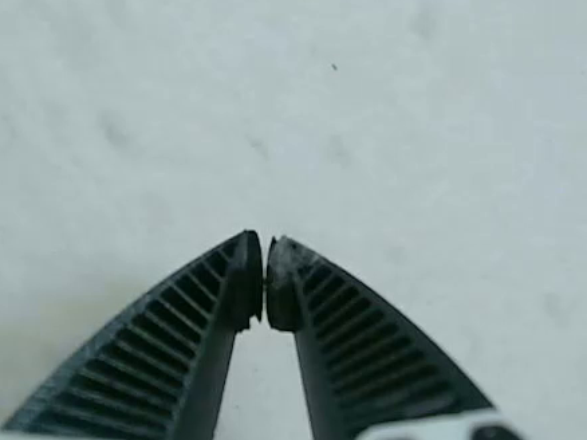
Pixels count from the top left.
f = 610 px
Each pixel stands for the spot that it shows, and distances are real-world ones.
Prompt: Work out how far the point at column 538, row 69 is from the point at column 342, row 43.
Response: 2.9 in or so.

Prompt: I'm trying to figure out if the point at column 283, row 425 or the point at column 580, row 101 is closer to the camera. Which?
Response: The point at column 283, row 425, I think.

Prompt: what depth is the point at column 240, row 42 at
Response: Close to 7.5 in.

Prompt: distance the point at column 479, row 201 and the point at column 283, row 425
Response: The distance is about 3.6 in.

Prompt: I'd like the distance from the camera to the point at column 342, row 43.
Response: I'd estimate 7.7 in.

